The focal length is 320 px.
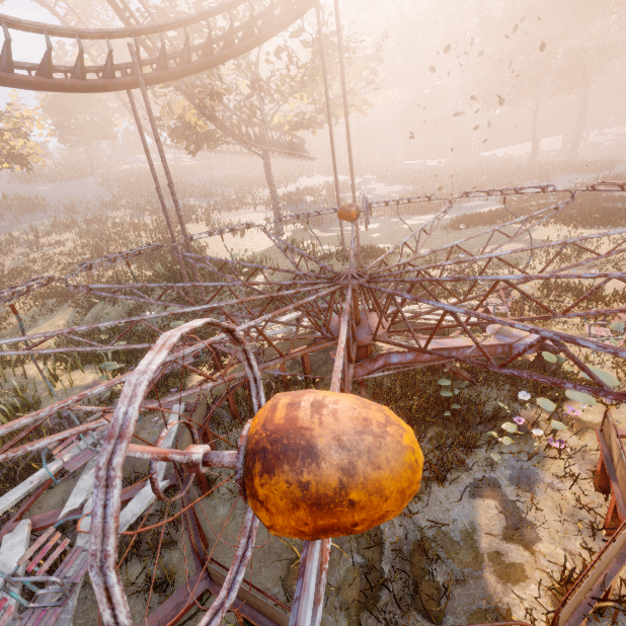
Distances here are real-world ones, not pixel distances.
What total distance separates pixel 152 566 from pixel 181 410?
2662 mm

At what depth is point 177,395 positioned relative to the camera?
115 inches

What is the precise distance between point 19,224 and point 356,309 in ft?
131

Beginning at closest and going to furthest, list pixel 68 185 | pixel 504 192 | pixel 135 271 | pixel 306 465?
pixel 306 465 → pixel 504 192 → pixel 135 271 → pixel 68 185

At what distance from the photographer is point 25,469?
680cm

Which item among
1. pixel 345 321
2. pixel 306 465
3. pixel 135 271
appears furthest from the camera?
pixel 135 271

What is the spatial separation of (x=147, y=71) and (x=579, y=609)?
2895 centimetres

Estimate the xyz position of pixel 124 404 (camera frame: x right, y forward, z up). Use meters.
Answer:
(-0.46, 0.79, -0.22)

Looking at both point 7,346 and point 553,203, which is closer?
point 7,346

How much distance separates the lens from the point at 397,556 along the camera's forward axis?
4.48 m

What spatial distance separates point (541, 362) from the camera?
7.58 meters

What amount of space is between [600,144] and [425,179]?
185ft

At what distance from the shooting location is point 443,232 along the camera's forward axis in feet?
68.0

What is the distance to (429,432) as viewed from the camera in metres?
6.34

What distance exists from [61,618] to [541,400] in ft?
23.5

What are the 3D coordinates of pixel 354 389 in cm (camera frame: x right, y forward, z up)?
(96, 762, -180)

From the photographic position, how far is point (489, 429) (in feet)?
19.7

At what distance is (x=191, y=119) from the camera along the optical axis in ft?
67.1

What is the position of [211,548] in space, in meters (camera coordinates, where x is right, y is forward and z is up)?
(-1.71, 5.39, -3.95)

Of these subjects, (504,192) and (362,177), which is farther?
(362,177)

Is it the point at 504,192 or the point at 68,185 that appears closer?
the point at 504,192

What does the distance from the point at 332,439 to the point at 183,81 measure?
2224cm

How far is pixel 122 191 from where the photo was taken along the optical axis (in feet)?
138
